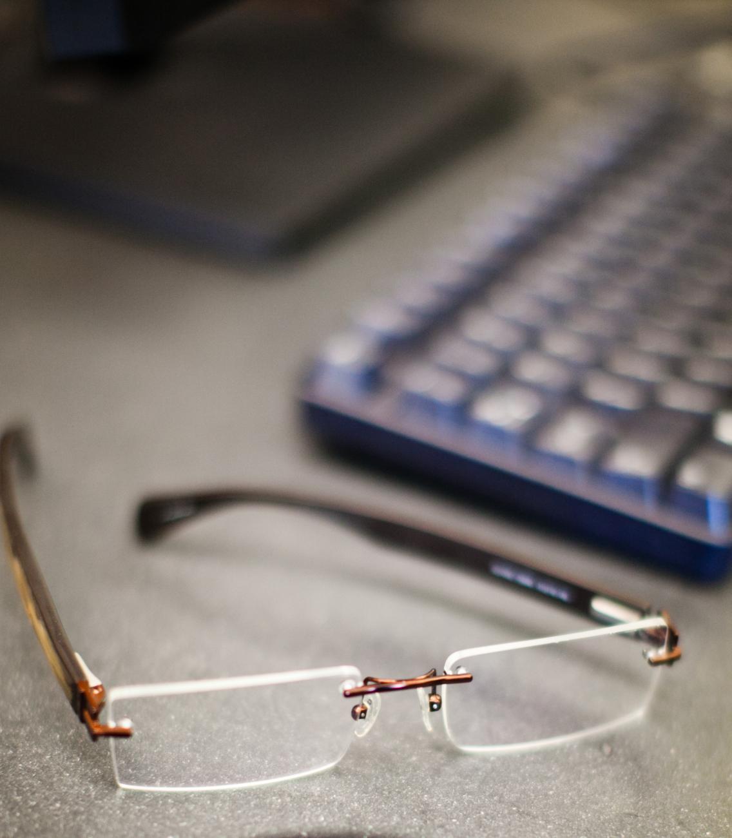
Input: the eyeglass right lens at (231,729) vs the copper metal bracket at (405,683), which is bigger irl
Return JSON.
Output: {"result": "eyeglass right lens"}
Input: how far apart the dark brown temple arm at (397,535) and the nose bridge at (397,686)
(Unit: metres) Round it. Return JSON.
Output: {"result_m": 0.05}
